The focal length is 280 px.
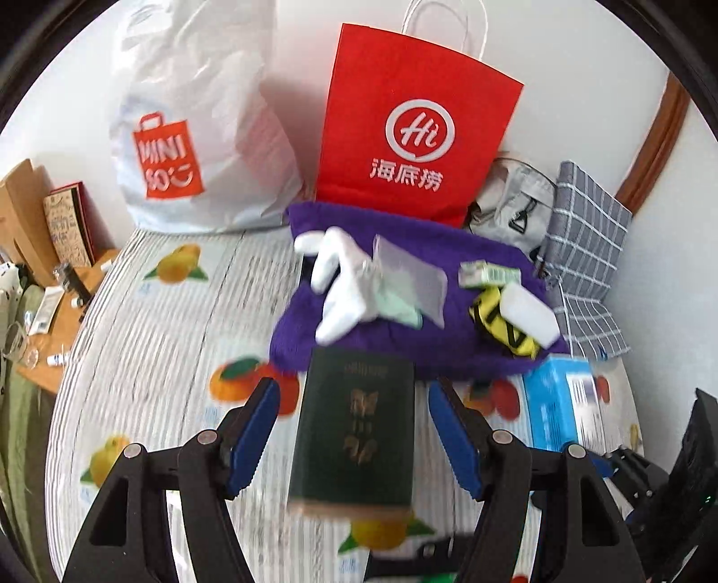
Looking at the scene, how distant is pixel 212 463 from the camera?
6.4 centimetres

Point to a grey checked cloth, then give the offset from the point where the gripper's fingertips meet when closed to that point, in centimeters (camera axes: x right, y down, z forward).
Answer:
(584, 251), offset (38.3, -13.5, 20.3)

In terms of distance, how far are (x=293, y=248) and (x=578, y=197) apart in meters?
0.427

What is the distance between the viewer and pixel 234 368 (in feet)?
0.766

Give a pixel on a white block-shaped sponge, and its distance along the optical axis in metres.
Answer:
[530, 314], 0.274 metres

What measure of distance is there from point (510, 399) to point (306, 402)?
0.773 feet

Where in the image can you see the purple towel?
(404, 350)

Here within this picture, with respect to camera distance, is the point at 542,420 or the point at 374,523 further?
the point at 542,420

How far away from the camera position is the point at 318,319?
0.785 ft

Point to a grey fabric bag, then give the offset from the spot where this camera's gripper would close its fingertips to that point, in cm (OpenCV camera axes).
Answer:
[512, 211], offset (25.4, -19.7, 24.1)

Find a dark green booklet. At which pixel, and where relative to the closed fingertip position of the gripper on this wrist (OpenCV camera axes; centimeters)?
(355, 426), offset (0.1, 3.9, 3.6)

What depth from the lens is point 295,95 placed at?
30.9 centimetres

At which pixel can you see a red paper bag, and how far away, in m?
(418,135), 0.278 m

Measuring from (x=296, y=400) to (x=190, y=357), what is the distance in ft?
0.364

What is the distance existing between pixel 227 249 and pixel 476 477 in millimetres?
336

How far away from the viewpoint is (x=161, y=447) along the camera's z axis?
6.85 inches

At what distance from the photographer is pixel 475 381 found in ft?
0.899

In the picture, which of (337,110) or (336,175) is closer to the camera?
(337,110)

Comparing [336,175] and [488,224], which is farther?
[488,224]

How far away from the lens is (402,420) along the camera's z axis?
17.5cm

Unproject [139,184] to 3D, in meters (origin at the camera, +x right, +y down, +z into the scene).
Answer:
(-0.251, -0.149, 0.223)

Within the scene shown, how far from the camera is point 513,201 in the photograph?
36.5 cm

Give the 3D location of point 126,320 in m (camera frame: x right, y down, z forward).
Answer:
(-0.252, 0.010, 0.228)
